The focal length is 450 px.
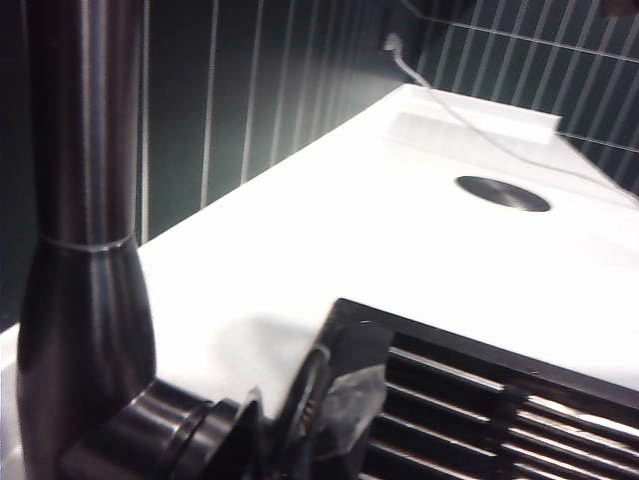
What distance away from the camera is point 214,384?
0.907ft

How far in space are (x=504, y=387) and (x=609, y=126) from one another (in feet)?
5.55

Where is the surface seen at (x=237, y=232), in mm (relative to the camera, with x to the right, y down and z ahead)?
(-95, -9, 470)

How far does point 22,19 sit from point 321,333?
9.86 inches

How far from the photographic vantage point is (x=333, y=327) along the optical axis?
0.34 m

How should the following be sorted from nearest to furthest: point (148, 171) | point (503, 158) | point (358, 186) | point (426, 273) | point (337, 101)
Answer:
point (148, 171) < point (426, 273) < point (358, 186) < point (337, 101) < point (503, 158)

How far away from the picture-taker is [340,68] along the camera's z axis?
2.514 ft

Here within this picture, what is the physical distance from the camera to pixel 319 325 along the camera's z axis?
352mm

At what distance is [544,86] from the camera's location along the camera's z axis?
1665mm

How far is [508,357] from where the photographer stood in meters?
0.35

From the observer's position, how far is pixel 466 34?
1.66 meters

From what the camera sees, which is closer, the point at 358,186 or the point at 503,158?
the point at 358,186

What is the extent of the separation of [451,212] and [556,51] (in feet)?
4.26

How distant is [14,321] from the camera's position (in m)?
0.23

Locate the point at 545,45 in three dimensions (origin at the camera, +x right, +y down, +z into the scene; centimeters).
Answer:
(77.1, -69.3, 161.5)

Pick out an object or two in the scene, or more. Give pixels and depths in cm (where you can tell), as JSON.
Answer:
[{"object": "faucet", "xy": [86, 300]}, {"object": "dark round plate", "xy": [502, 193], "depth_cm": 80.9}]

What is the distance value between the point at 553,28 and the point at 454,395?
167.3cm

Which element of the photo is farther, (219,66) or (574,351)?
(574,351)
